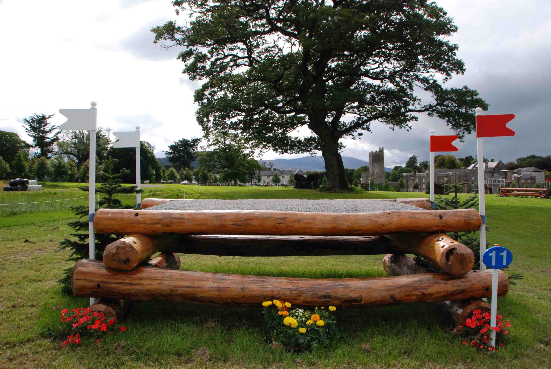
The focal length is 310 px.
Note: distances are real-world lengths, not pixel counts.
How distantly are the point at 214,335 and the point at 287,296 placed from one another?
3.07ft

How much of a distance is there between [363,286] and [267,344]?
1.29 m

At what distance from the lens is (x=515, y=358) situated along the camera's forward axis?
318 cm

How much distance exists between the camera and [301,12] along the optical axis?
1592 cm

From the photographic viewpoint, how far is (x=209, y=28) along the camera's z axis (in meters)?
16.1

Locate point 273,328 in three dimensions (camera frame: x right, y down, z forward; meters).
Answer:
(-0.02, 1.62, 3.48)

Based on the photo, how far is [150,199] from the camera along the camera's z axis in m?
5.83

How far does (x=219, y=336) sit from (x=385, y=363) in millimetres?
1751

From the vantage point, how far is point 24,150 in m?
43.6

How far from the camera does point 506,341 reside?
341 cm

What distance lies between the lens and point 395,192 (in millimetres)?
28125

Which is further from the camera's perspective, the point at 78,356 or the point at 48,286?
the point at 48,286

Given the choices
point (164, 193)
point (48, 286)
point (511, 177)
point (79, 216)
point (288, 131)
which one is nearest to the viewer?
point (48, 286)

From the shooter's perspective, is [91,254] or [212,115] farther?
[212,115]

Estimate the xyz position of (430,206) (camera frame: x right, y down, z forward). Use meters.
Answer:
(2.61, 0.36, 5.21)

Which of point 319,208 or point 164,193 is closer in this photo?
point 319,208

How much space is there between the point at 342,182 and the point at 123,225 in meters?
20.6

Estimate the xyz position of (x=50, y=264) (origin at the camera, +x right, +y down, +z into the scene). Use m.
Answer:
(-4.60, 1.63, 6.33)

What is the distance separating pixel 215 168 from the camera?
1702 inches

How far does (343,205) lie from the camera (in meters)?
4.75

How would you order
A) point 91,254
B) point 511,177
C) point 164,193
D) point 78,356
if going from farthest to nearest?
point 511,177
point 164,193
point 91,254
point 78,356

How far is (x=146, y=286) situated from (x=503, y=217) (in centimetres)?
1536

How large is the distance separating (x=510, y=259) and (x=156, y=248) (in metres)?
4.27
